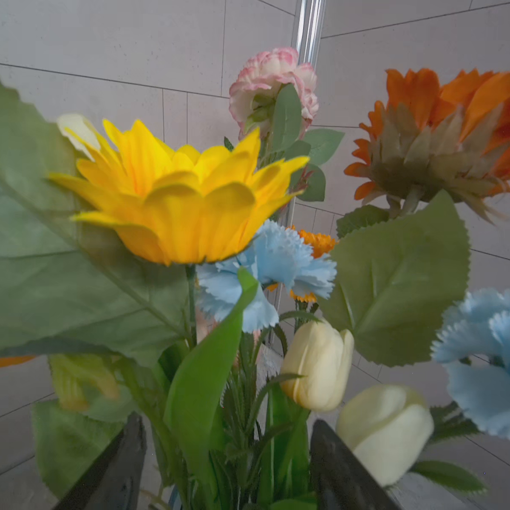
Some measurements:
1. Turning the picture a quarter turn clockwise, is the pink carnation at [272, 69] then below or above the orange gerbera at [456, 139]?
above
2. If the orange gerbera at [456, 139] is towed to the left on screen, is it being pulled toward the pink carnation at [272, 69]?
yes
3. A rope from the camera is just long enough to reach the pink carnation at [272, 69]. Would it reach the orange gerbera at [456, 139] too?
yes
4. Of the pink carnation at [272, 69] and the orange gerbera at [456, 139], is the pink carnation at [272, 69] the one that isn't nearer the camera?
yes
